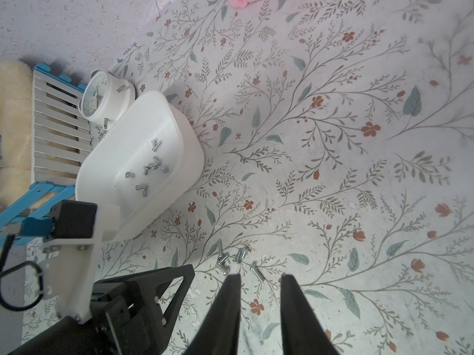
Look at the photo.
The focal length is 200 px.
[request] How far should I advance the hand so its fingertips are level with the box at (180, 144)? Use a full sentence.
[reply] The fingertips would come level with the box at (180, 144) after a forward move of 19.6 centimetres.
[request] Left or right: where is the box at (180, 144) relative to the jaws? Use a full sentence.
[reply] To reach the box at (180, 144), the hand has to go left.
